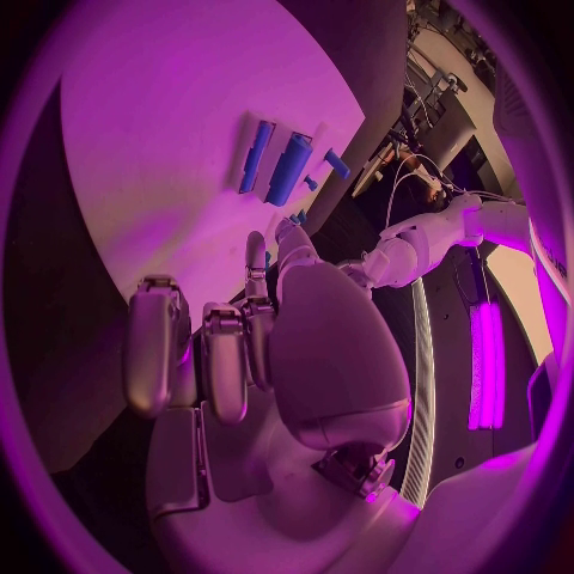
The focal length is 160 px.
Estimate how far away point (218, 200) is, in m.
0.13
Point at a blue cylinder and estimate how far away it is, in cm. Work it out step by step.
Pixel: (292, 162)
Opposite edges: (272, 202), (303, 139)
Size in pixels = √((303 − 272)² + (202 − 139)²) = 70 px
Actual size ≈ 5.8 cm
Distance from the camera = focal length × actual size ÷ size in pixels = 160 × 5.8 ÷ 70 = 13.3 cm
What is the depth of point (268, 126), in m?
0.09
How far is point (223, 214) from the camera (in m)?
0.15
